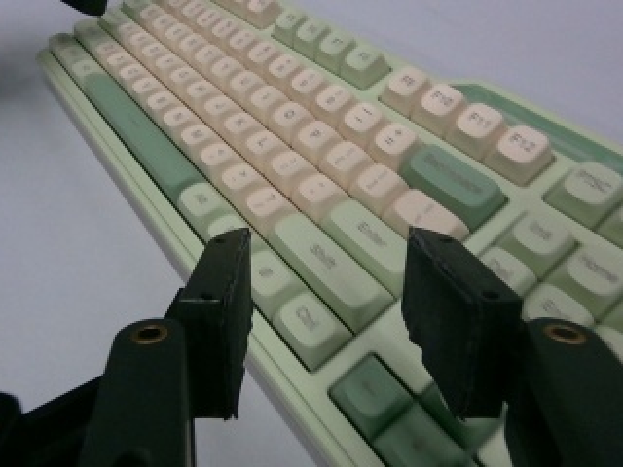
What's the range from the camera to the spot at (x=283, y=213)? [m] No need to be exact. 0.16
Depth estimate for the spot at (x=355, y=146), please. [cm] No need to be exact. 18
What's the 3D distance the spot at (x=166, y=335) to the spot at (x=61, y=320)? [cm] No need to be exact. 14
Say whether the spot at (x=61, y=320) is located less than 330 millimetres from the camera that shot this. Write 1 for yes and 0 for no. 1
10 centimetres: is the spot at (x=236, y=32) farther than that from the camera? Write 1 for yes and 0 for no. 1
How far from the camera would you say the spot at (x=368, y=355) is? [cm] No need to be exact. 14
